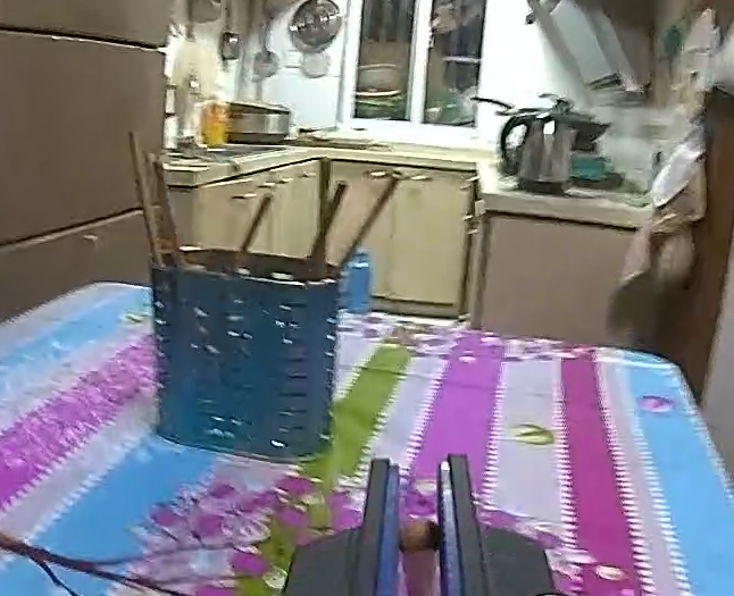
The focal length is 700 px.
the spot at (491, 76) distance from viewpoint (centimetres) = 365.7
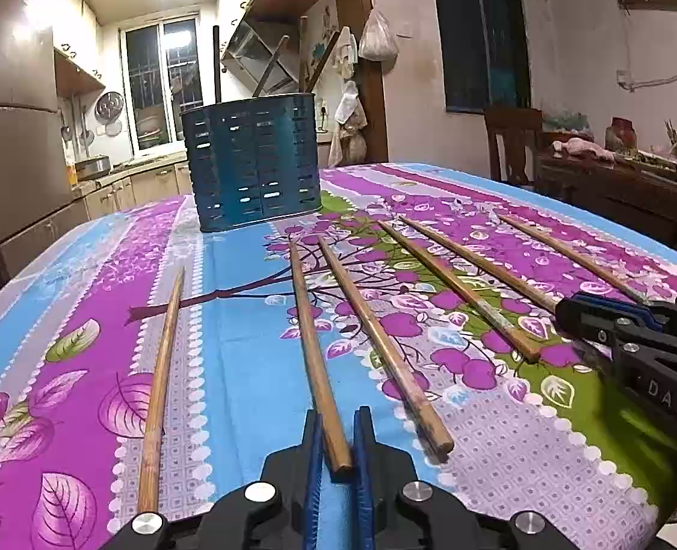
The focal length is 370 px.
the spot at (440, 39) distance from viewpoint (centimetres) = 155.9
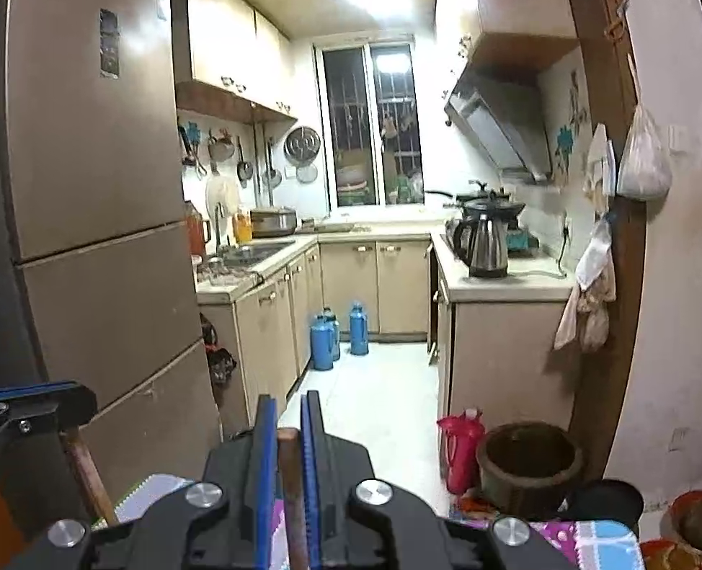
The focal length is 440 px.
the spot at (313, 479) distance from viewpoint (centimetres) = 8.5
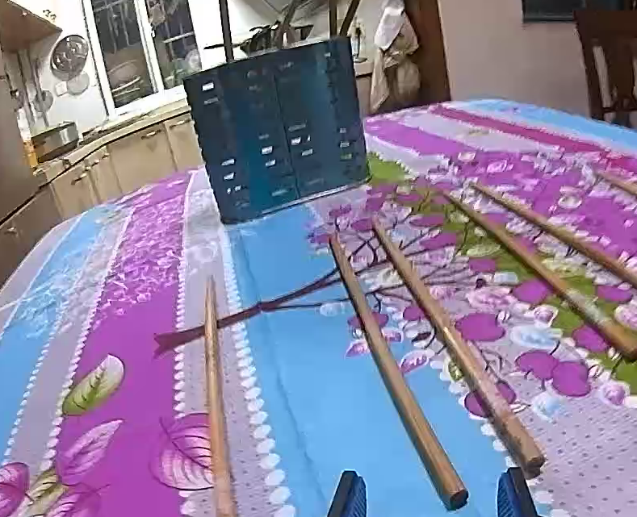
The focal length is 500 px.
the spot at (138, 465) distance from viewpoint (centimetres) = 19.5
